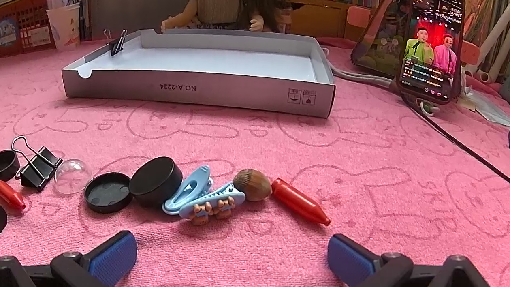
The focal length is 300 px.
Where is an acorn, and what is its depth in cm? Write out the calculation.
Location: (252, 183)
Endpoints: (240, 171), (265, 198)
Span in the image = √((265 - 240)² + (198 - 171)²) = 37 px
Actual span ≈ 2.2 cm
Distance = focal length · actual span / span in the image = 300 · 2.2 / 37 = 17.8 cm
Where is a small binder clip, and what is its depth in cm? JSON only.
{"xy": [40, 168], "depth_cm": 19.4}
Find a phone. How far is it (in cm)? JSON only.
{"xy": [430, 66], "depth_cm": 31.1}
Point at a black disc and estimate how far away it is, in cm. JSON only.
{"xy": [108, 194], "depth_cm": 18.8}
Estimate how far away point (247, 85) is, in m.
0.280
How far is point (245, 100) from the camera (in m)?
0.289
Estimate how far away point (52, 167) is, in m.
0.202
